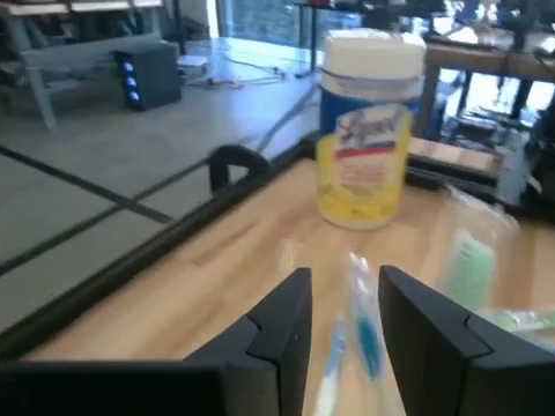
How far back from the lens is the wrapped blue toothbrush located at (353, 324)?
Around 0.33 m.
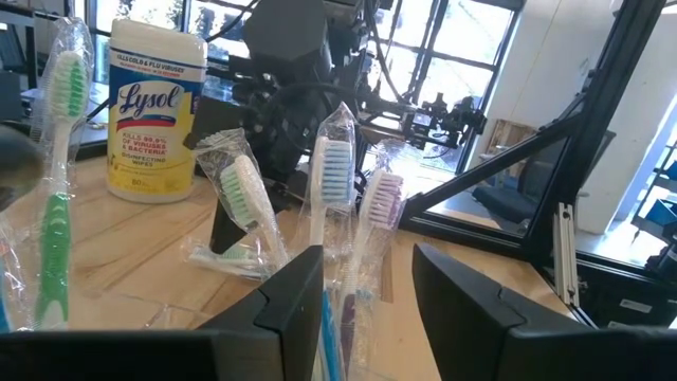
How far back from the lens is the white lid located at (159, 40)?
Around 0.38 m.
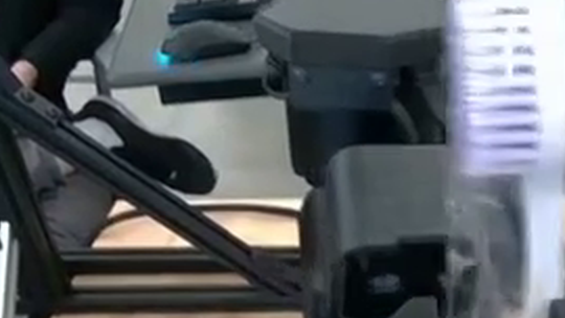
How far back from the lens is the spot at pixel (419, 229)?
Around 0.17 m.
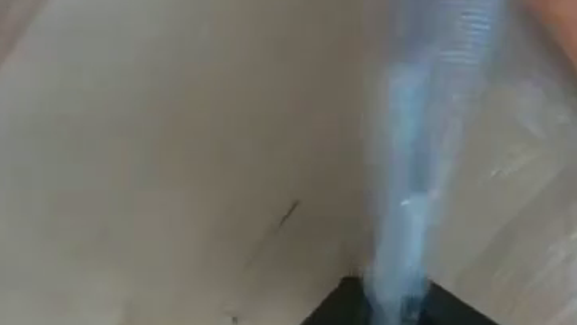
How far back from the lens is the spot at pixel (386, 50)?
Around 0.08 m.
